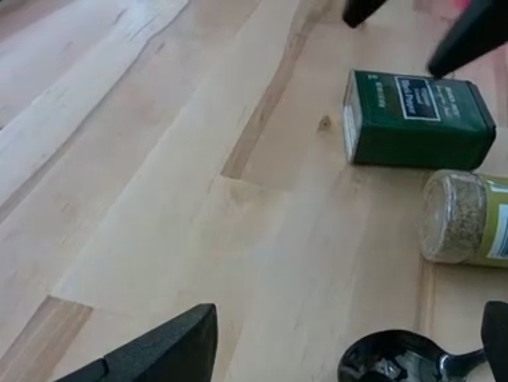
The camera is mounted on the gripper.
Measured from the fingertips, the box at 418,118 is 16.9 cm away.
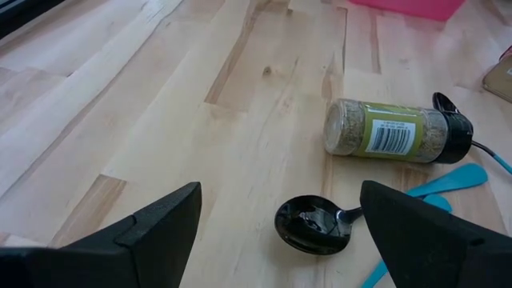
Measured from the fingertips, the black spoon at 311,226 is 5.9 cm away.
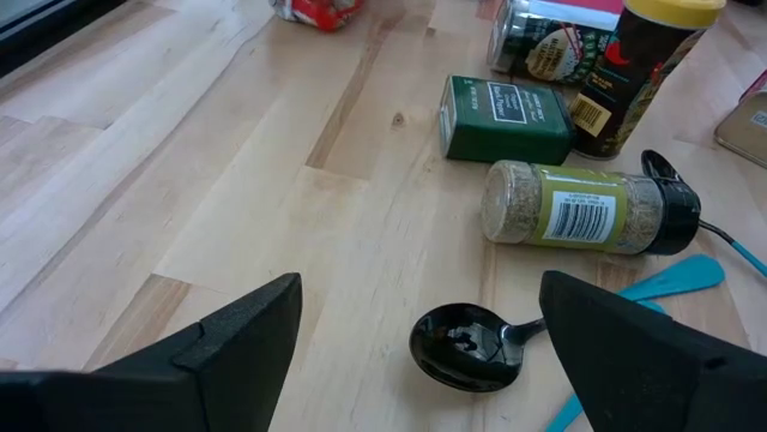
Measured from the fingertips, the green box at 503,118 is 17.4 cm away.
